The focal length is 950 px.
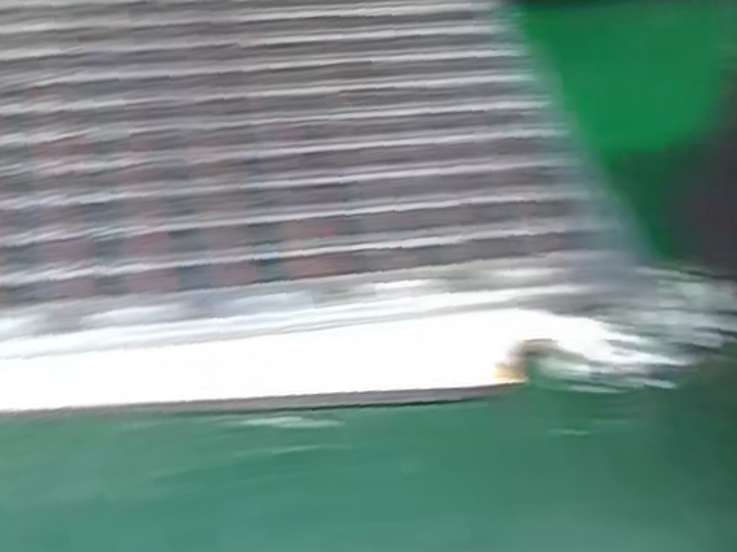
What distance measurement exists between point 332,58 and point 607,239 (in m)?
0.22

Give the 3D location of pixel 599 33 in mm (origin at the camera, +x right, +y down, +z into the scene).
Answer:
(313, -338, 1350)

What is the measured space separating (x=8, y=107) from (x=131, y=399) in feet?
0.69

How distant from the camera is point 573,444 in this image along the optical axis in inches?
22.08

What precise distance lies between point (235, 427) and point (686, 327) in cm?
28.9

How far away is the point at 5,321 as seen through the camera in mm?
506

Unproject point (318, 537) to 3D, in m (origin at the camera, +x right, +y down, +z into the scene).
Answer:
(-0.030, 0.144, 0.535)

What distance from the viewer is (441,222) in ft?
2.00

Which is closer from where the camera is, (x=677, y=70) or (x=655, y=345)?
(x=655, y=345)

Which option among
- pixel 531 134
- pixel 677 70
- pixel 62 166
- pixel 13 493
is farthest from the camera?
pixel 677 70

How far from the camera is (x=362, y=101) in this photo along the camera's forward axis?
64.0 centimetres

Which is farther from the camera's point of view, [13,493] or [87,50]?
[87,50]

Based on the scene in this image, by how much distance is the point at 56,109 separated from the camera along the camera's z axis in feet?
1.95

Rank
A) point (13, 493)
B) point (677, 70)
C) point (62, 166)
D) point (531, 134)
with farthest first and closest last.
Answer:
point (677, 70)
point (531, 134)
point (62, 166)
point (13, 493)

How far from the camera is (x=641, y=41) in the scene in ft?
4.30

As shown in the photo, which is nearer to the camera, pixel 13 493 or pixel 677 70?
pixel 13 493

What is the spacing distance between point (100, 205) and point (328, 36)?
0.699 ft

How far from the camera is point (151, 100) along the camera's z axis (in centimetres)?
61.3

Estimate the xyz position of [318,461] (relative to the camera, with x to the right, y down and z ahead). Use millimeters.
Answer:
(-30, 102, 536)

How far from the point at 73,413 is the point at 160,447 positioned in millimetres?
52

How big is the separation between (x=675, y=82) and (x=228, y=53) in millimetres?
831

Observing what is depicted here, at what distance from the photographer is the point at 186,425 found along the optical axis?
53.0 cm

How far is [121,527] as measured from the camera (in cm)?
51.9
